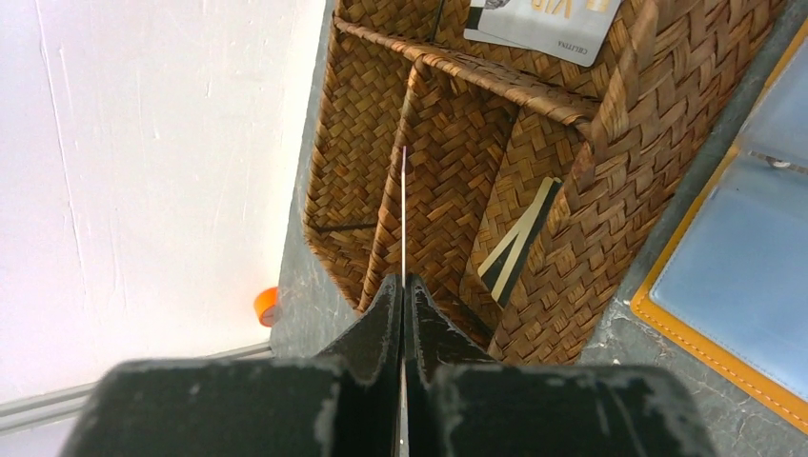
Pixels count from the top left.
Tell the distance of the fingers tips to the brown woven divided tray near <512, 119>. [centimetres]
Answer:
13 centimeters.
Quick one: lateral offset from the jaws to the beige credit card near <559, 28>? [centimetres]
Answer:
Right 8 centimeters.
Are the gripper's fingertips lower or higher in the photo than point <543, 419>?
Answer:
Higher.
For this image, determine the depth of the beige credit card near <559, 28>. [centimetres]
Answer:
20 centimeters.
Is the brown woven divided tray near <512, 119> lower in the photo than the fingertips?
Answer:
No.
